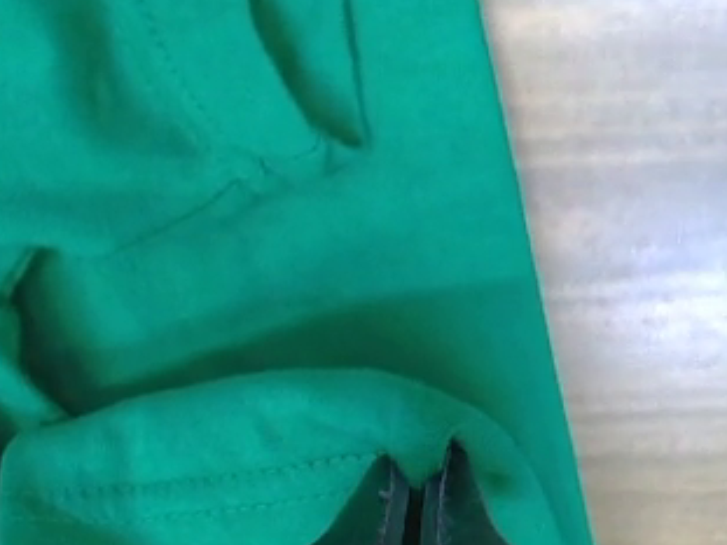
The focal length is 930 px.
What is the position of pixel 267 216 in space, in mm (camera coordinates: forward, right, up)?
(182, -18, 10)

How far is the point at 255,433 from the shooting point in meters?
0.17

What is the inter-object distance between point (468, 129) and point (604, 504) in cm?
9.1

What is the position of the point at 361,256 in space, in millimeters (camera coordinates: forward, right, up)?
(182, 0, 3)

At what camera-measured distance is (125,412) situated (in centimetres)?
17.6

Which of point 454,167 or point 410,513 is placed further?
point 454,167

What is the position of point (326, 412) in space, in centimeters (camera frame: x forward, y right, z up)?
(16.1, -0.6, -2.4)

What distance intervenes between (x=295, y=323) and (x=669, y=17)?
9.1 centimetres

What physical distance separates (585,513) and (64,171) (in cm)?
12.9

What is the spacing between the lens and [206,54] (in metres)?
0.17

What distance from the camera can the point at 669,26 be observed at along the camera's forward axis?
0.551 ft

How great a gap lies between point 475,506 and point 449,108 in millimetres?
85

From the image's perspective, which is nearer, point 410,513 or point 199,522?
point 410,513

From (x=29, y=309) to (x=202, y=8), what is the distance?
0.233 ft

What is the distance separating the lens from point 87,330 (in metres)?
0.19

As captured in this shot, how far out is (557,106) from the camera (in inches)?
6.86

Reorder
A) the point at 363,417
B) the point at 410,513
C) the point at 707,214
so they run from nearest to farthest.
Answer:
1. the point at 410,513
2. the point at 363,417
3. the point at 707,214

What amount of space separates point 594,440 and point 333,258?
0.07 m

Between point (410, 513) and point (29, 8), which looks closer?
point (410, 513)

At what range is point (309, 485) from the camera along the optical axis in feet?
0.55

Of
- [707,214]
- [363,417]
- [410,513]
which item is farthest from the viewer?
[707,214]

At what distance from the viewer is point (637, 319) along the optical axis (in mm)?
187

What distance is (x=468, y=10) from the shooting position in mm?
167
